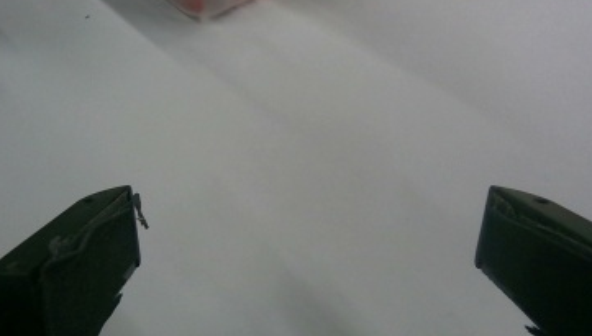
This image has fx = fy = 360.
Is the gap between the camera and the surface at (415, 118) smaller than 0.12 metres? no
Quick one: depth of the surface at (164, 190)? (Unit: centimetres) 18.2 centimetres
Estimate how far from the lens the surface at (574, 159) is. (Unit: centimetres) 22.0 centimetres
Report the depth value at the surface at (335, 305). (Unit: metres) 0.158 metres
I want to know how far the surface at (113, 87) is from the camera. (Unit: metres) 0.220 metres
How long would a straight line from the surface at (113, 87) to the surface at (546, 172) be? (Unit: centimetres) 26.5 centimetres
